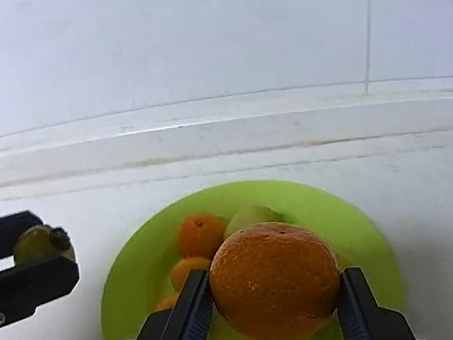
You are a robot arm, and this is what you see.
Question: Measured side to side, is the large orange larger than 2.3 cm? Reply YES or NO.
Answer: YES

